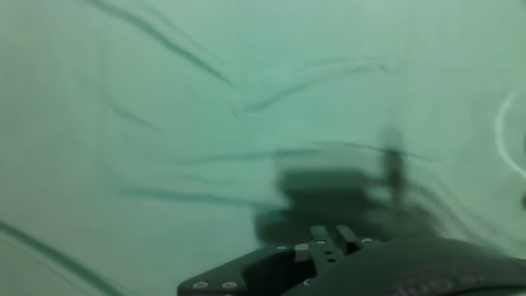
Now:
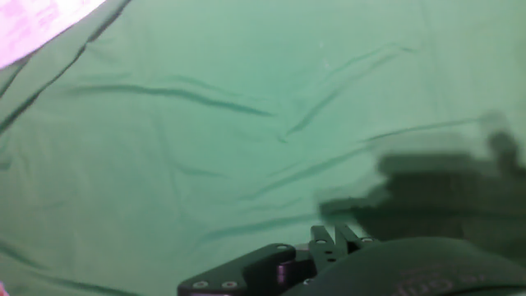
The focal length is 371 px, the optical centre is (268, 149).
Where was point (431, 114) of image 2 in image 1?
[382, 137]
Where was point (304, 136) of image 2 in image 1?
[258, 118]
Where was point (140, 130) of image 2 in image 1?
[80, 52]
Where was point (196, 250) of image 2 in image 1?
[102, 202]
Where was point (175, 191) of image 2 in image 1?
[99, 131]
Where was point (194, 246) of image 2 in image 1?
[101, 197]
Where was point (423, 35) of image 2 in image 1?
[400, 60]
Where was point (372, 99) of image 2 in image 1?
[335, 104]
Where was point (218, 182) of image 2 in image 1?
[151, 137]
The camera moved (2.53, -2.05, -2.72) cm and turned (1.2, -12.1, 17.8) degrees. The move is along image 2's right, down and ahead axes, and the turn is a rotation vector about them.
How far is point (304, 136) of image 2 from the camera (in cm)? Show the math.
In image 1: (258, 118)
Lens distortion: small
With the camera's turn undone = (258, 118) rotated by (-1.2, 12.1, -17.8) degrees = (328, 118)
Disparity in x = 328 - 304 = 24 px
Pixels from centre = 328 - 268 = 60 px
Depth = (focal length * move right - pixels from centre * move ahead) / disparity = (371 * 2.53 - 60 * (-2.72)) / 24 = (938.63 - (-163.2)) / 24 = 1101.83 / 24 = 45.9 cm
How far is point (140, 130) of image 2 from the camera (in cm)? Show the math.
In image 1: (80, 52)
Lens distortion: small
With the camera's turn undone = (80, 52) rotated by (-1.2, 12.1, -17.8) degrees = (153, 113)
Disparity in y = 113 - 130 = -17 px
Pixels from centre = 113 - 149 = -36 px
Depth = (focal length * move down - pixels from centre * move ahead) / disparity = (371 * (-2.05) - (-36) * (-2.72)) / (-17) = (-760.55 - 97.92) / (-17) = -858.47 / (-17) = 50.5 cm
